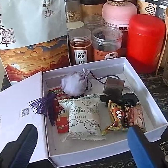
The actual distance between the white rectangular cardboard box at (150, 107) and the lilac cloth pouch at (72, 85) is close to 7.1 inches.
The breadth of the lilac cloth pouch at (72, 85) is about 2.6 inches.
